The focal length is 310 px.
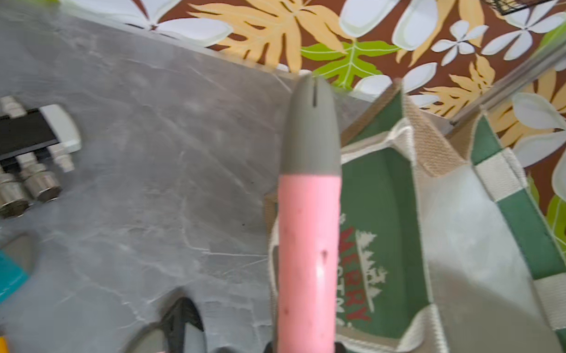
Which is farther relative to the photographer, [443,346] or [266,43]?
[266,43]

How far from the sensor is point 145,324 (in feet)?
1.016

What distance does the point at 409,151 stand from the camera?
0.218 m

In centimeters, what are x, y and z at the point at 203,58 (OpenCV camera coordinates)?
(-12.1, -17.0, 49.3)

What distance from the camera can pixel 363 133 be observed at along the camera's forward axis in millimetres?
268

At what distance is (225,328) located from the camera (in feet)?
1.109

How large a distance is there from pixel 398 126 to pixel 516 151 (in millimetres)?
635

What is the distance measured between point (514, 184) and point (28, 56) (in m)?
0.536

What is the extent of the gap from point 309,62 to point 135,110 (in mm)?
323

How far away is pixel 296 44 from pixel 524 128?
545 mm

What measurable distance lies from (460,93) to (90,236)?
30.41 inches

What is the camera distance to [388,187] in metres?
0.233

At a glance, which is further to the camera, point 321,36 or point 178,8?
point 321,36

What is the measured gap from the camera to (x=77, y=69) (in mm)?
397

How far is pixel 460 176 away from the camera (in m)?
0.318

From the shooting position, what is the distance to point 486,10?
53.2 cm

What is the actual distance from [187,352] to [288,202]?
0.292 m

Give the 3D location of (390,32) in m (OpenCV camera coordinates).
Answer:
(0.194, -0.241, 0.551)

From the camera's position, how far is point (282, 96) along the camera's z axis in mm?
535

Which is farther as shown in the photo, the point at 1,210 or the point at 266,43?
the point at 266,43

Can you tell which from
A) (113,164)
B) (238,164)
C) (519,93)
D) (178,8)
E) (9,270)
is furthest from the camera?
(519,93)

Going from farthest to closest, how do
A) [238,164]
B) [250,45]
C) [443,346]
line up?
[250,45], [238,164], [443,346]

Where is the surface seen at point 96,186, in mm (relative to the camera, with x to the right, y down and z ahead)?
(-198, 11, 347)
